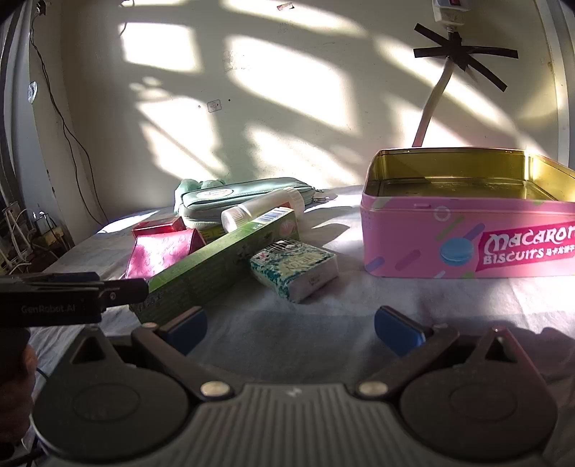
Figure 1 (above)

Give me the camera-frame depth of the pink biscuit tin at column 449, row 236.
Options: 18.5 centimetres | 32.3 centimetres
18.5 centimetres
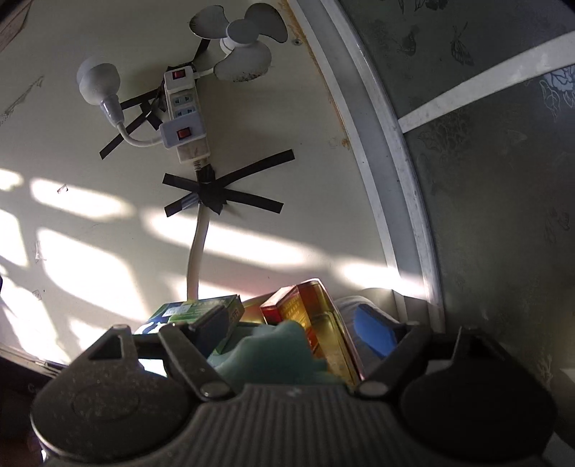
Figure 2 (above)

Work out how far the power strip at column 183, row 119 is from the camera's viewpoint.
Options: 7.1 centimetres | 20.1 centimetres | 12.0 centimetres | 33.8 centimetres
33.8 centimetres
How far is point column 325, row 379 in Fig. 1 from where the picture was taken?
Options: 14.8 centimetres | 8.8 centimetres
14.8 centimetres
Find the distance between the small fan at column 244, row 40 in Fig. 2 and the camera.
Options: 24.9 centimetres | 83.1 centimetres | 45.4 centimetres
24.9 centimetres
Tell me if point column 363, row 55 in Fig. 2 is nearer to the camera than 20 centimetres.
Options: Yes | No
No
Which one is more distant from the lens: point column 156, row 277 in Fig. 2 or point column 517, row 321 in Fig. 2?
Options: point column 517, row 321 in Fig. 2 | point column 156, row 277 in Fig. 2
point column 156, row 277 in Fig. 2
